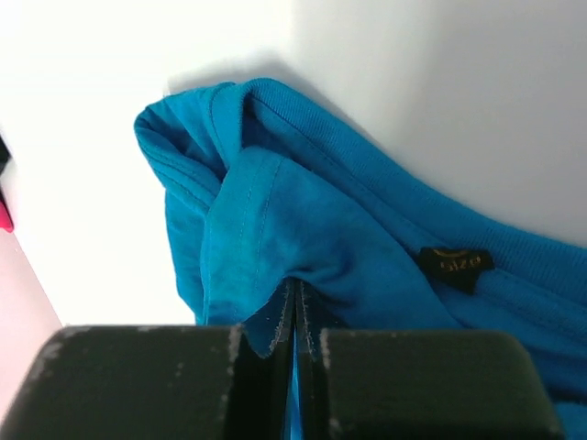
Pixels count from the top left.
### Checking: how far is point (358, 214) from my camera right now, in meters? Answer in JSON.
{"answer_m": 0.11}

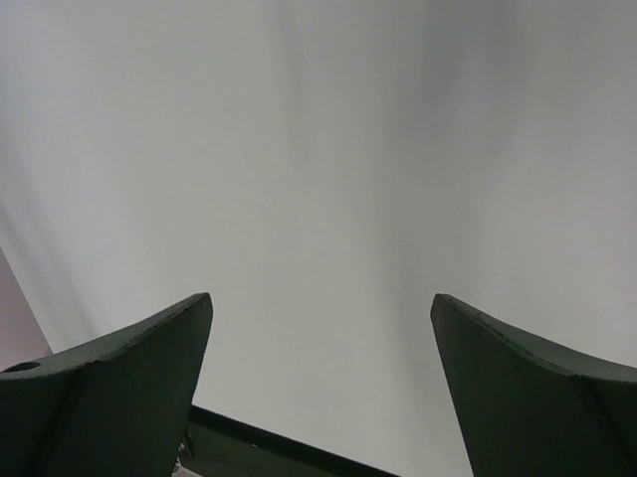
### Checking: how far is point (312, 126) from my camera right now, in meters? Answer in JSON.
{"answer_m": 0.30}

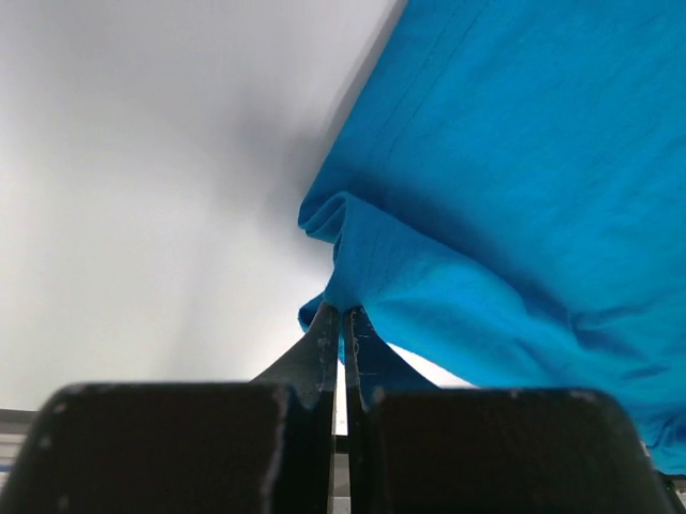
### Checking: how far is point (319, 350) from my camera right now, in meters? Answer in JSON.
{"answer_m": 0.10}

